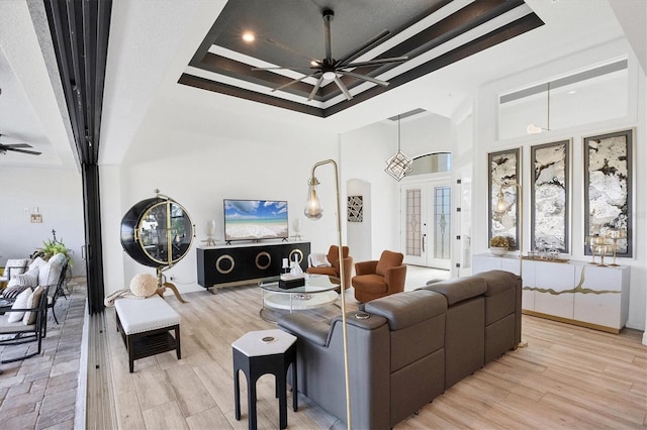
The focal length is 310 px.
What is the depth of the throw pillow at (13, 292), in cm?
405.5
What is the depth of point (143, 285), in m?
3.799
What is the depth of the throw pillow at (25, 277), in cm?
444.1
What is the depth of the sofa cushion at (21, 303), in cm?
343.8
